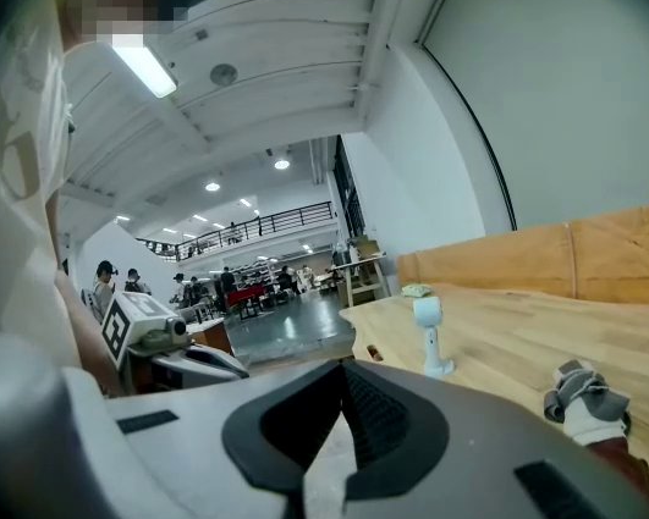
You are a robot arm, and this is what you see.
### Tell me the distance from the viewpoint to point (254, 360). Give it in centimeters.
193

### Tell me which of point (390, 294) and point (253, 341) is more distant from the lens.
point (253, 341)

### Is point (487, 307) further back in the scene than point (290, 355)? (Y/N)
N.

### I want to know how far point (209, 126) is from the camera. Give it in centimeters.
170

